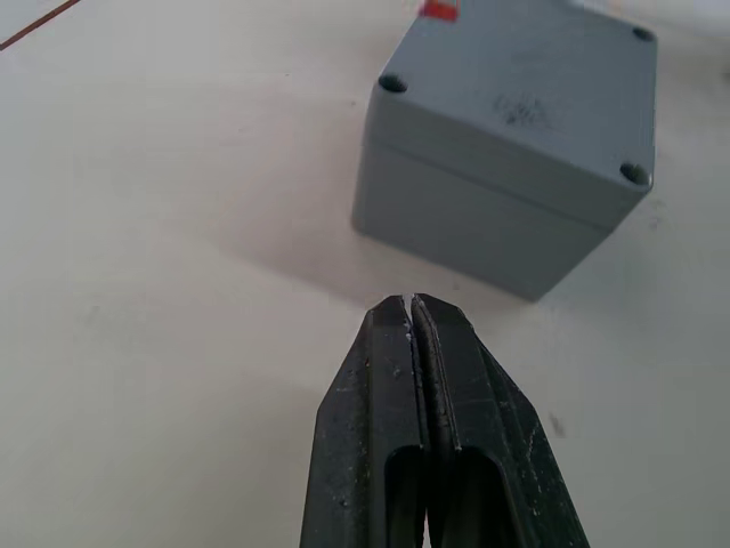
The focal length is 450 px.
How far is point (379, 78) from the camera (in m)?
0.113
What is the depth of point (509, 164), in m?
0.114
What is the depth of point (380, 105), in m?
0.114
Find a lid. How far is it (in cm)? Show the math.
Pixel: (525, 86)
Endpoints: (398, 48), (653, 140)
Size in the image = sqrt((653 - 398)^2 + (140 - 48)^2) = 271 px
Actual size: about 6.9 cm
Depth = focal length * actual size / size in the image = 450 * 6.9 / 271 = 11.5 cm
